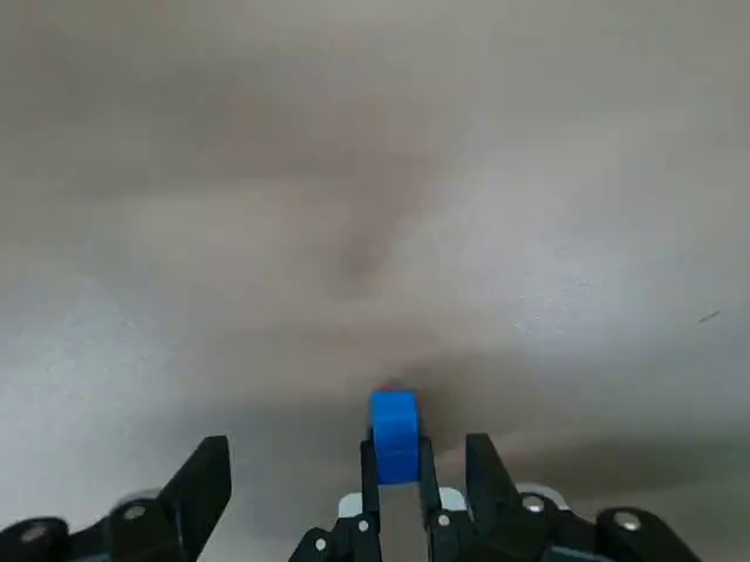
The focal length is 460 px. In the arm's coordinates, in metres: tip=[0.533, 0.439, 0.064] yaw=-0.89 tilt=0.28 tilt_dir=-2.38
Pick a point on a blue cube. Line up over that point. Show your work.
Blue cube: pixel (396, 423)
Where the gripper would land: (355, 354)
Gap right in the picture ≈ 0.017 m
Gap up in the picture ≈ -0.016 m
Picture right, in the arm's axes = (cos(yaw), sin(yaw)) = (cos(-0.89), sin(-0.89)) = (0.629, -0.777)
Picture up, in the arm's axes = (-sin(yaw), cos(yaw)) = (0.777, 0.629)
Move = gap right × picture right + gap up × picture up = 0.017 × (0.629, -0.777) + (-0.016) × (0.777, 0.629) = (-0.002, -0.023) m
Goal = tip + move = (0.533, 0.439) + (-0.002, -0.023) = (0.531, 0.416) m
Length of the move = √((-0.002)² + (-0.023)²) = 0.023 m
Lined up before the move (within 0.02 m)? 0.023 ≥ 0.02, so no
